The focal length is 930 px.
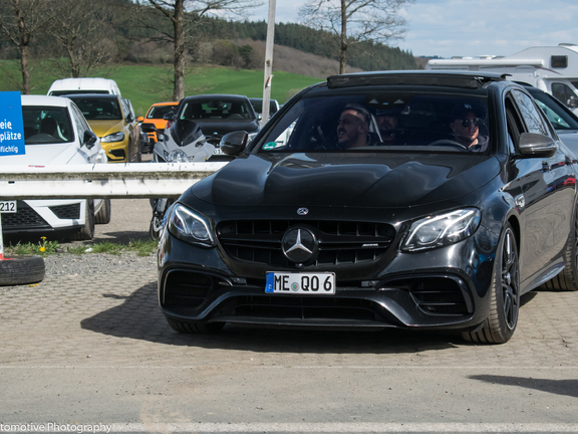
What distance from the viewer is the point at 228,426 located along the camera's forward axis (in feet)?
12.7

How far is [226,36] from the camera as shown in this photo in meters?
44.9

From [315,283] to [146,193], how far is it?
5.12 metres

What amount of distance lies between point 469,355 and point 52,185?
18.8 feet

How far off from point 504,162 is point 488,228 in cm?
80

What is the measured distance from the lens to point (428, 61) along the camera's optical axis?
28125 mm

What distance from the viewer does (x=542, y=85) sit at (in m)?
25.6

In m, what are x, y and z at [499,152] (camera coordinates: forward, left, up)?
(5.83, -1.32, 0.41)

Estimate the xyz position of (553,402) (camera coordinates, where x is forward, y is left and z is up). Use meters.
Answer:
(4.21, -1.20, -0.84)

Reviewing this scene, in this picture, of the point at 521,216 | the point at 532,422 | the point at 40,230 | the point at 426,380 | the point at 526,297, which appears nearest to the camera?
the point at 532,422

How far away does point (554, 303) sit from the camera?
6.93m

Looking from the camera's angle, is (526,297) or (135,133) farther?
(135,133)

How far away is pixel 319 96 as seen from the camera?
666cm

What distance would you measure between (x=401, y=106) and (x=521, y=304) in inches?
72.3

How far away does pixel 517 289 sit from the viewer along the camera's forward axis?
5.66 m

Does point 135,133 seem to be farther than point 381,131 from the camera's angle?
Yes

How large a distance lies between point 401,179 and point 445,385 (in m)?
1.27

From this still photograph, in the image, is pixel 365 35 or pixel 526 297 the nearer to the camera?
pixel 526 297

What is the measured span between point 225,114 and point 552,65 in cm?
1150

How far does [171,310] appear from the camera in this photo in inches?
216

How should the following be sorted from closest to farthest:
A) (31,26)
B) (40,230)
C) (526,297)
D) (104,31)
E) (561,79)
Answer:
(526,297), (40,230), (561,79), (31,26), (104,31)

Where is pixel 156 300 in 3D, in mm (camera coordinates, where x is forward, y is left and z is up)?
(7133, 1017, -641)

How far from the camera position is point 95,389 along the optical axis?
14.8ft
